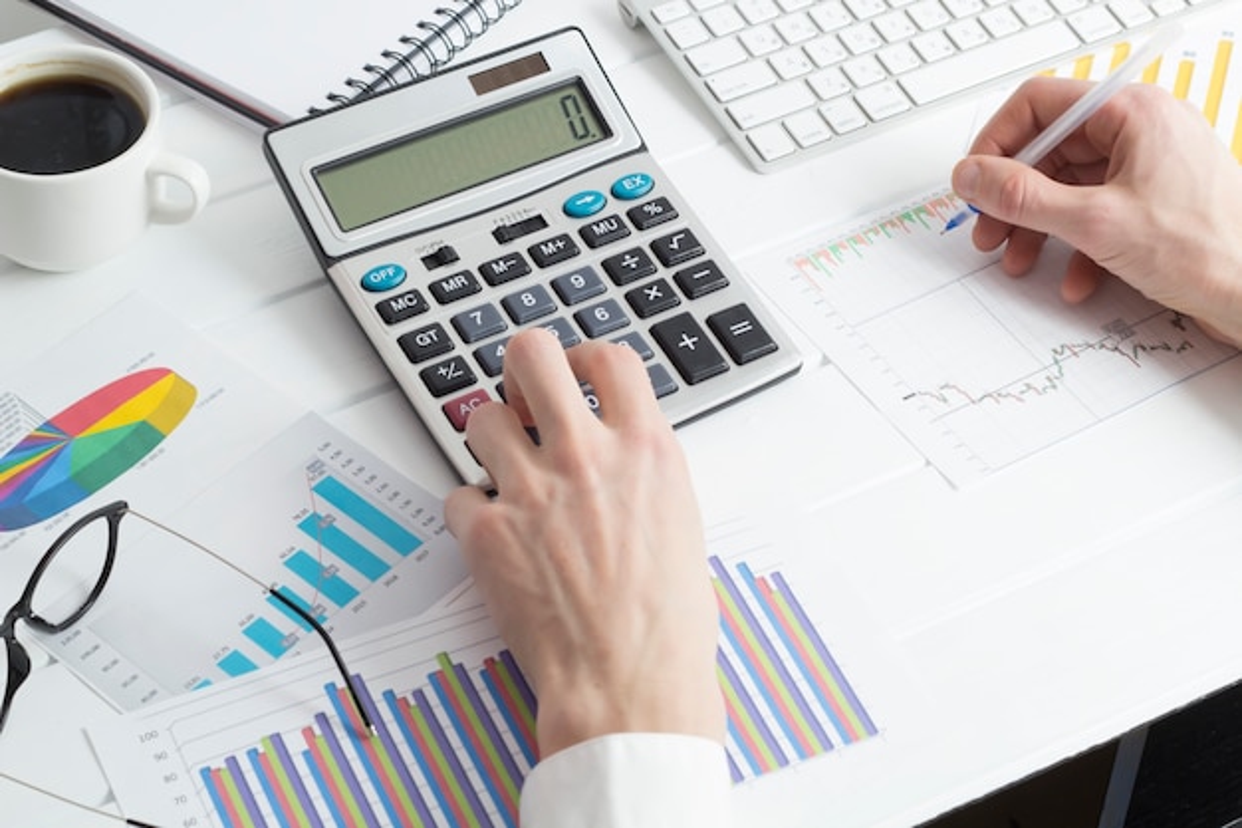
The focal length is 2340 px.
1. How wide is the white pen from the gripper's point of view? Report lengths in mm. Digits only.
8
2. I need the width of the calculator at (518, 239). Report lengths in mm. Digits only.
173
3. the eyeglasses lens at (72, 574) vs the white pen, which is bigger irl
white pen
4. What's farther from the viewpoint: the eyeglasses lens at (72, 574) or the keyboard key at (989, 62)?
keyboard key
